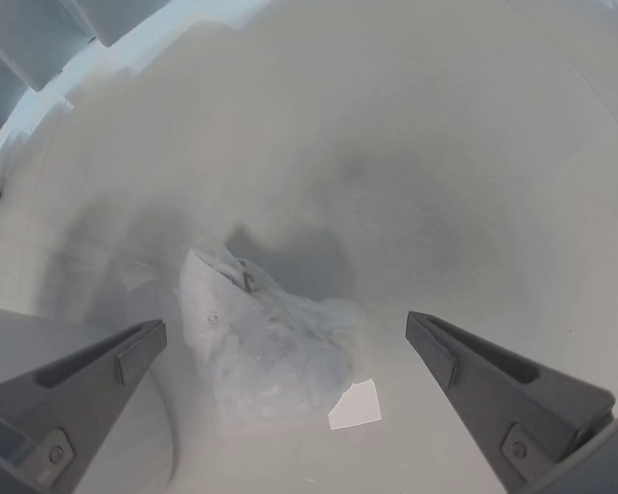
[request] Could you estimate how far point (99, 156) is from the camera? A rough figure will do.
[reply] 264 mm.
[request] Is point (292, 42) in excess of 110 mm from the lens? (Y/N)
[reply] Y.
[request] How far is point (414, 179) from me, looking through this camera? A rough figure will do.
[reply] 199 mm.
